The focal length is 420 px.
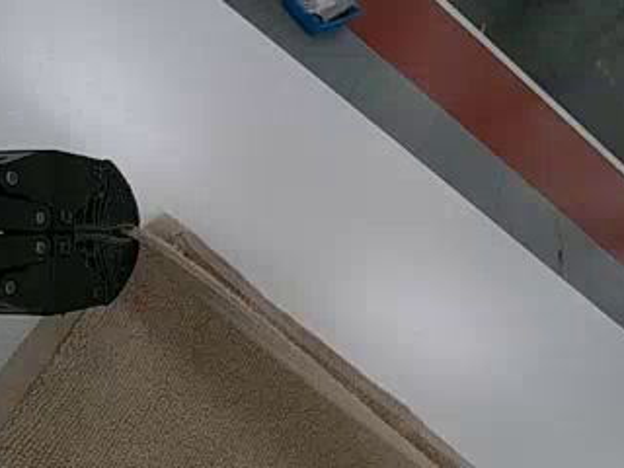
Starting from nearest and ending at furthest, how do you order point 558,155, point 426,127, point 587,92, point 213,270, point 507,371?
point 213,270
point 507,371
point 426,127
point 558,155
point 587,92

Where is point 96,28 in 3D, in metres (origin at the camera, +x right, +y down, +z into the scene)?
(-0.149, -0.143, 0.279)

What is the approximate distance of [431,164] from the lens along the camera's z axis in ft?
5.967

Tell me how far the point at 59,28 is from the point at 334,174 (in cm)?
21.8

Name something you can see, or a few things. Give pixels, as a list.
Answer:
- towel (190,381)

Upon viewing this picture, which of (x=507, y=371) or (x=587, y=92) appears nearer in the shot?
(x=507, y=371)

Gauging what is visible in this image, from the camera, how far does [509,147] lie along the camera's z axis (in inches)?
87.63

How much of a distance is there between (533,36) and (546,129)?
97.5 centimetres

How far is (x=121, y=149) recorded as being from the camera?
0.258 meters

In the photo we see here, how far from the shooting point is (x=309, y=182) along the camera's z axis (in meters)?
0.325

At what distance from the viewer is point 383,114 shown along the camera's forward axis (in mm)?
1784

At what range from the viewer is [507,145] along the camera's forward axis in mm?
2224

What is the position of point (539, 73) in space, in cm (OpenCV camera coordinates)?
(148.1, -105.5, 285.7)

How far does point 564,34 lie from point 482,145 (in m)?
2.102

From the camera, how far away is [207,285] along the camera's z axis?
0.812ft

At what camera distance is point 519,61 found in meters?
2.765

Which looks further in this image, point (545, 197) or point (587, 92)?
point (587, 92)

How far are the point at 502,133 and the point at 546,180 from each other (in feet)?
1.139
